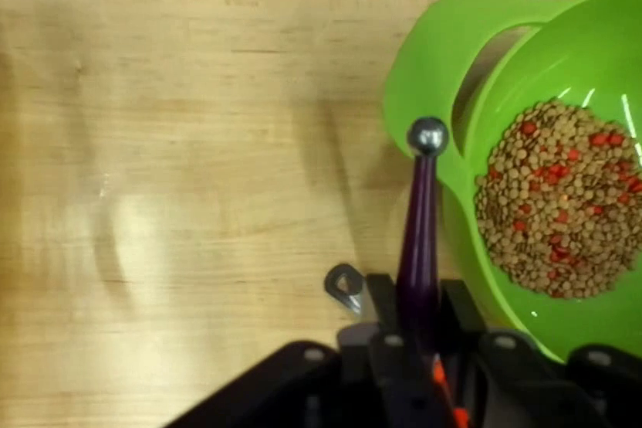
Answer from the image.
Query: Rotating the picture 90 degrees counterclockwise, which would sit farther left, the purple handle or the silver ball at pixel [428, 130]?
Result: the silver ball
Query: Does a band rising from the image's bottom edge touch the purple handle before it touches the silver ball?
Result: yes
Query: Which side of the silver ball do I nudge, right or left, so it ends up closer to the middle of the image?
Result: right
